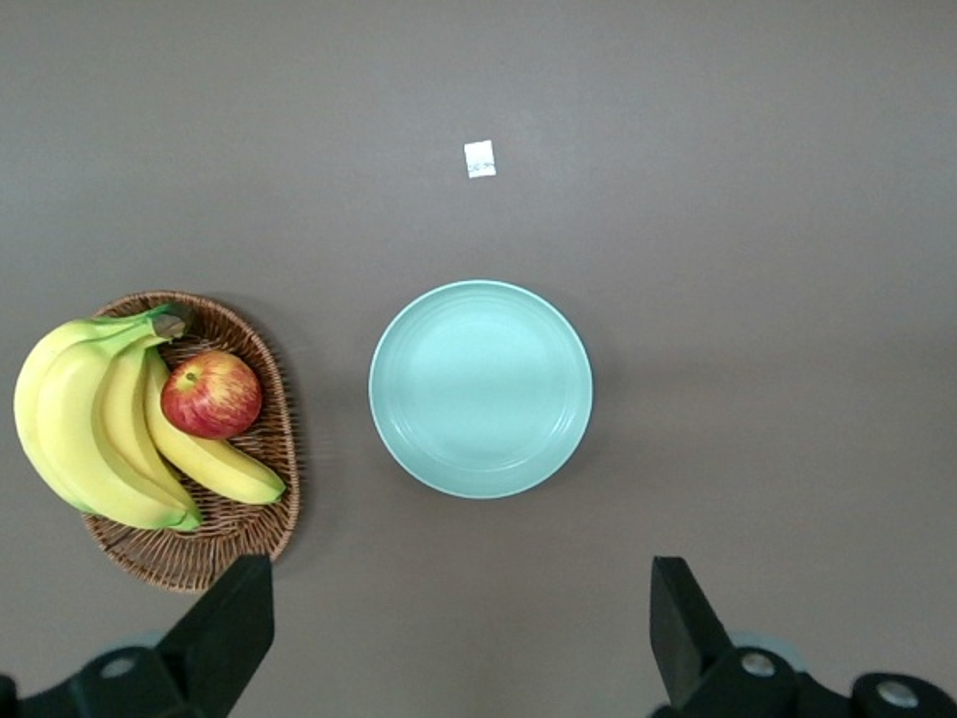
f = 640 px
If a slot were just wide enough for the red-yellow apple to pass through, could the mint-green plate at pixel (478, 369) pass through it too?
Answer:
no
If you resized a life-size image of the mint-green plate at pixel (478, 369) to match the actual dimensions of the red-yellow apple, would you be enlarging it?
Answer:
no
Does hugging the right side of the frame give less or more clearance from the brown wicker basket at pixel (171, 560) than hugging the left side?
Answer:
more
